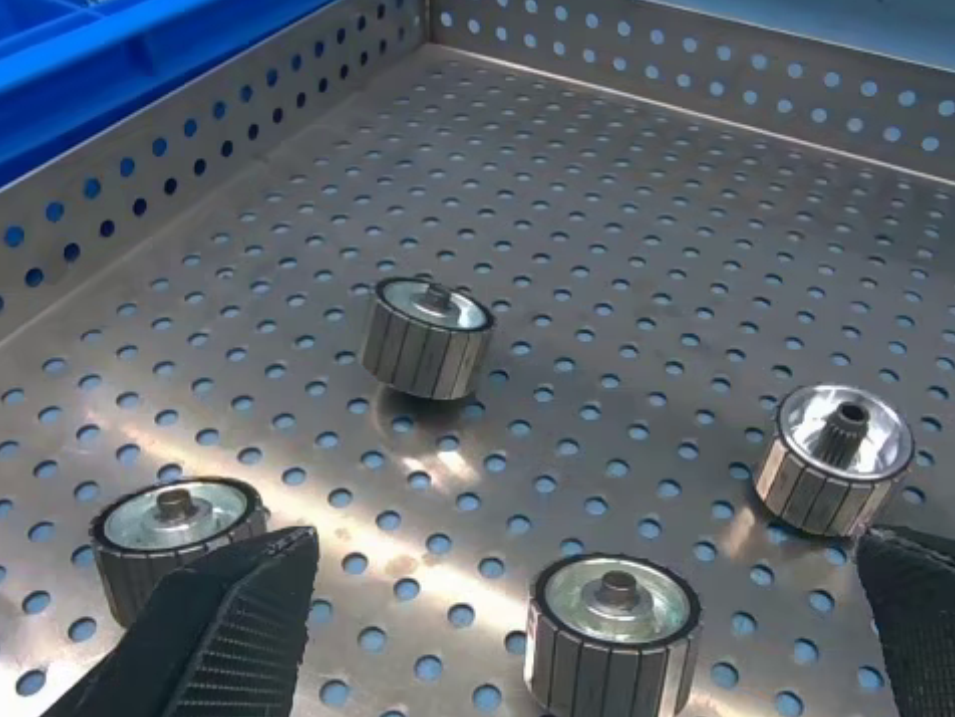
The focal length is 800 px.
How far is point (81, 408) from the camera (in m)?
0.246
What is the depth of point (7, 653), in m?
0.191
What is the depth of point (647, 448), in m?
0.246
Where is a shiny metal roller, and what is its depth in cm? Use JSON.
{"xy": [428, 340], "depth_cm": 22.8}
